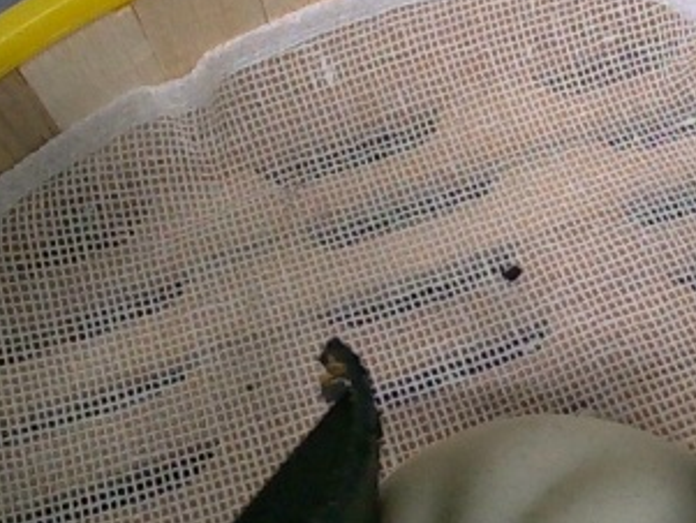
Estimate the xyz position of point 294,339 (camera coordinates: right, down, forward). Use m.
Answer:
(-0.007, 0.011, 0.136)

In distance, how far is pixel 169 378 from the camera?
0.135 metres

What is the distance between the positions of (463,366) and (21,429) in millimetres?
60

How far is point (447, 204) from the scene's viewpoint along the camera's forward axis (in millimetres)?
143

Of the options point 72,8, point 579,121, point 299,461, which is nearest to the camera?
point 299,461

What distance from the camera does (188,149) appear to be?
0.143 meters

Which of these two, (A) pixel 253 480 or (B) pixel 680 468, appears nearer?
(B) pixel 680 468

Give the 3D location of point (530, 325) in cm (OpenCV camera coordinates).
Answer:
(2.7, 0.9, 13.2)

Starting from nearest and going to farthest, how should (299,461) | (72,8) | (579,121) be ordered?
(299,461)
(72,8)
(579,121)

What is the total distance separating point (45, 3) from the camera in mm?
123

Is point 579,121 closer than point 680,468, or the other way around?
point 680,468

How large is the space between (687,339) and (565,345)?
0.058ft

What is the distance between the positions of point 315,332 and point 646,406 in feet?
0.157

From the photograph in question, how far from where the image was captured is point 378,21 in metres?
0.143

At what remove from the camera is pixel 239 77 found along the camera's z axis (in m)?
0.141

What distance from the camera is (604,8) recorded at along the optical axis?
141mm

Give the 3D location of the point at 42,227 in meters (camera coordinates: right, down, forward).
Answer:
(-0.043, -0.005, 0.137)

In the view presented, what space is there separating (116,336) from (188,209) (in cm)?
2.2

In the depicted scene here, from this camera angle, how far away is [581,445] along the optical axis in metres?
0.084

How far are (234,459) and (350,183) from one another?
1.78 inches

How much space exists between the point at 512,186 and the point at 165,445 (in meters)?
0.064

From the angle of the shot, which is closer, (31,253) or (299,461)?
(299,461)

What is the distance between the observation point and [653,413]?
0.407 ft
